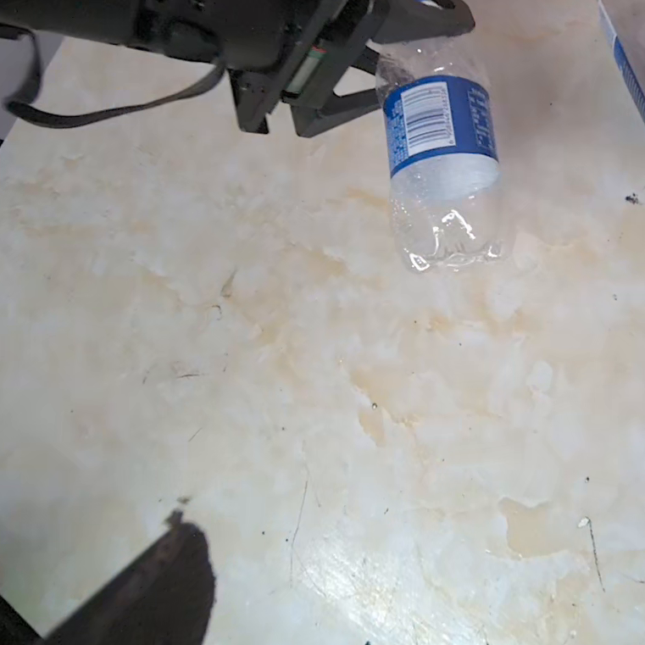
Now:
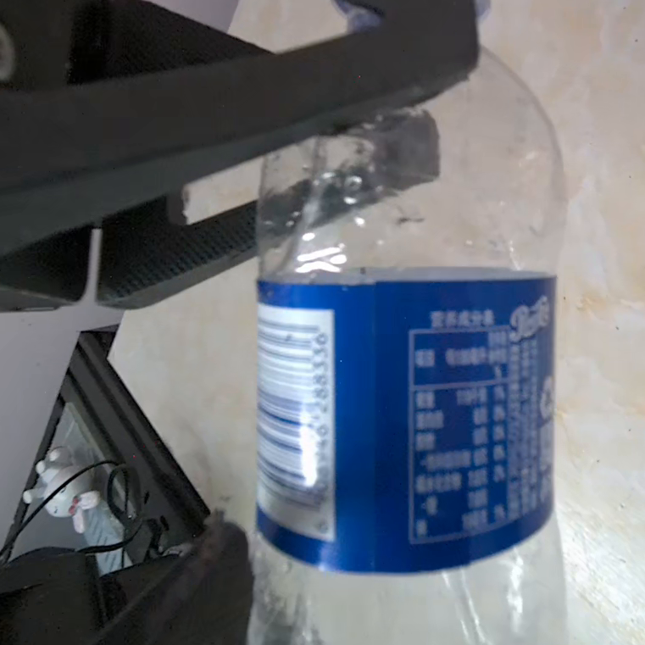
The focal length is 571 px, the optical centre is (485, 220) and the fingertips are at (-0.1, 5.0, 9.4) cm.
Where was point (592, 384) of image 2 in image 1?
[437, 394]
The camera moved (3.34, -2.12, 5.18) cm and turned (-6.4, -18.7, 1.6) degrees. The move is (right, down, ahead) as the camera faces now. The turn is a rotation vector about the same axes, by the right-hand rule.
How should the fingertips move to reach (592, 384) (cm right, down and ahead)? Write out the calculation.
Same point in image 1: (437, 394)
Lens distortion: small
Without the rotation = (437, 394) rotated by (6.4, 18.7, -1.6) degrees = (629, 328)
Disparity in y = 328 − 384 = -56 px
Pixels from centre = 328 − 220 = 108 px
Depth = (focal length × move down − pixels from centre × move ahead) ÷ disparity = (571 × (-2.12) − 108 × 5.18) ÷ (-56) = (-1210.52 − 559.44) ÷ (-56) = -1769.96 ÷ (-56) = 31.6 cm
Right of the camera ≈ 5.9 cm
Down from the camera ≈ 8.5 cm
From the fingertips = (right, down, depth) − fingertips = (5.9, 8.5, 31.6) − (-0.1, 5.0, 9.4) = (6.0, 3.5, 22.2) cm
Between the fingers? no
